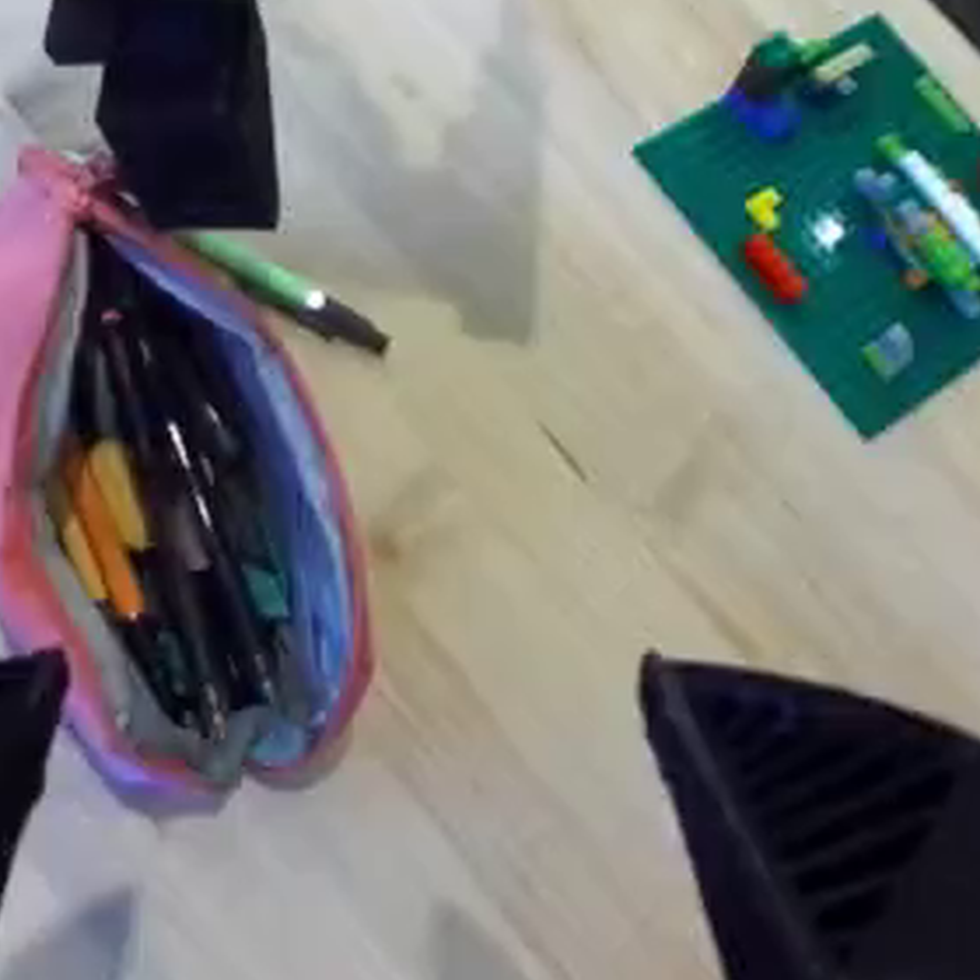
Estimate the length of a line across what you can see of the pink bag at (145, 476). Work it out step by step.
Real size: about 20.8 cm
Edges: (36, 147), (243, 768)
Apparent size = sqrt((243 - 36)^2 + (768 - 147)^2) = 655 px
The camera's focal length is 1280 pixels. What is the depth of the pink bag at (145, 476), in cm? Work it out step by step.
Depth = focal length * real size / apparent size = 1280 * 20.8 / 655 = 40.6 cm
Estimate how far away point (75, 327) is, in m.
0.384
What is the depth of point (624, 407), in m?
0.514
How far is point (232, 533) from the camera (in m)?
0.435
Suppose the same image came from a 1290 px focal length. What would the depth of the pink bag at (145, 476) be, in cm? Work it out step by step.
Depth = focal length * real size / apparent size = 1290 * 20.8 / 655 = 41.0 cm
